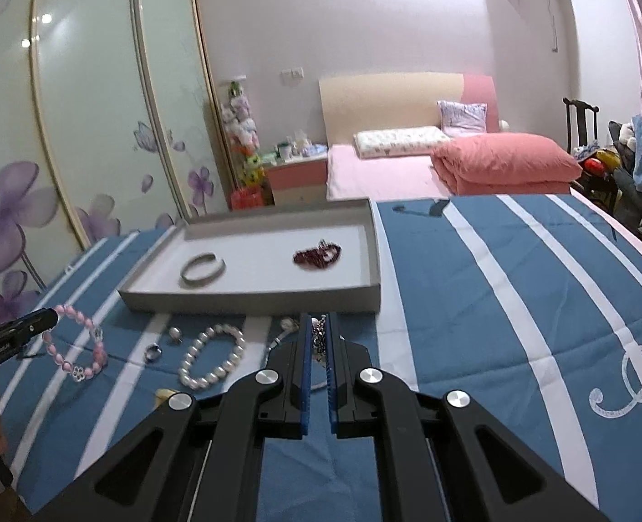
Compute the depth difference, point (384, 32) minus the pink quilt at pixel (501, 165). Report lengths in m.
0.65 meters

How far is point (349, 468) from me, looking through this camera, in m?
0.15 meters

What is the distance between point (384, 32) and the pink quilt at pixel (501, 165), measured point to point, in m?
1.54 meters

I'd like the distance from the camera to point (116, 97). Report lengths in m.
0.95 meters

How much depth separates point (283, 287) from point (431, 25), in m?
1.19 meters

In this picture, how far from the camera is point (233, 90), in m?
1.79 meters

